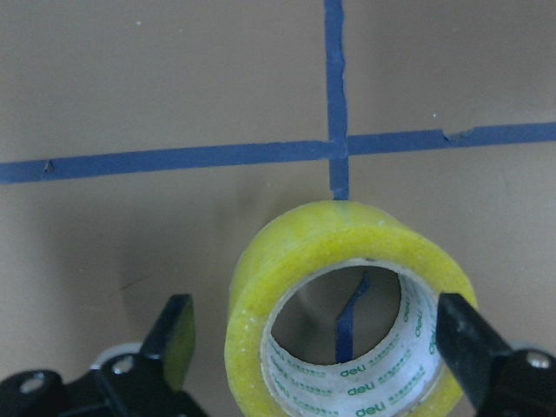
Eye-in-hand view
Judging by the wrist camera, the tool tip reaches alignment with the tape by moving up.
